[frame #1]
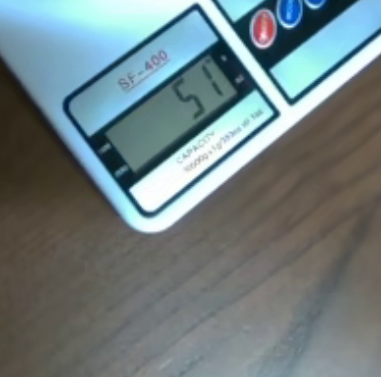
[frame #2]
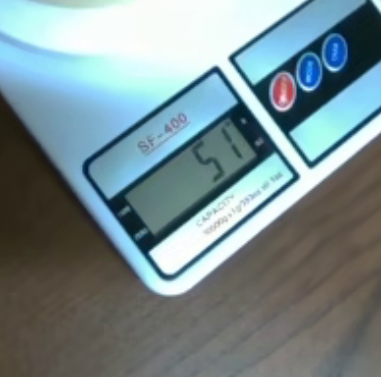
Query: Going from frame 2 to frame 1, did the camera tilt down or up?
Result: Down.
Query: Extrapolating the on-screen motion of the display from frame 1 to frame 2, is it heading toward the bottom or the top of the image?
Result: The bottom.
